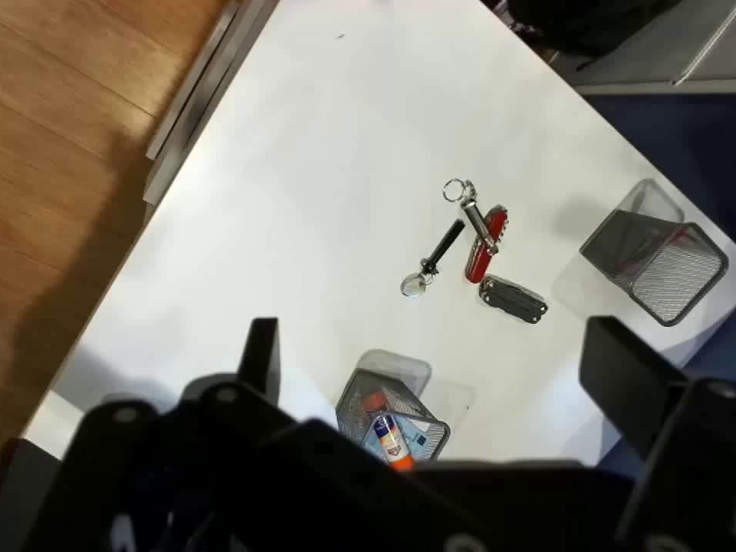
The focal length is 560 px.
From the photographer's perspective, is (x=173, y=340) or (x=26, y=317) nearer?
(x=173, y=340)

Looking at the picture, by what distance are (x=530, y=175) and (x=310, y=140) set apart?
0.864 feet

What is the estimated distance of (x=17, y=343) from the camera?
142.3 cm

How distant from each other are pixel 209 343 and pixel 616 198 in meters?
0.52

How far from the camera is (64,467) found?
0.09 meters

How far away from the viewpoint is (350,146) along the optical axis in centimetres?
58.7

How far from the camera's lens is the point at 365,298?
2.156 feet

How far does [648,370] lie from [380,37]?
497 millimetres

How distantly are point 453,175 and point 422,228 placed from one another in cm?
6.8

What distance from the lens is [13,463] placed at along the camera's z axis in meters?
0.52

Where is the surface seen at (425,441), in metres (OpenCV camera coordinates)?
(0.061, 0.181, 0.618)

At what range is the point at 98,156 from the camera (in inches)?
52.40

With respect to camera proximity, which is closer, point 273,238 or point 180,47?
point 273,238

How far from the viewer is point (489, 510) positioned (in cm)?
8.8

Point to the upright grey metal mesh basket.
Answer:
[678, 280]

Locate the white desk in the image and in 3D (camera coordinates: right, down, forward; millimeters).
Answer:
(290,169), at (-81, -110, 575)

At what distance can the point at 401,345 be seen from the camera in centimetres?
69.6

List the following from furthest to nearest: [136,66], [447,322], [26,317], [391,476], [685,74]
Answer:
[26,317]
[136,66]
[685,74]
[447,322]
[391,476]

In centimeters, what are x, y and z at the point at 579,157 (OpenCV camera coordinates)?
(24.4, -13.7, 67.5)
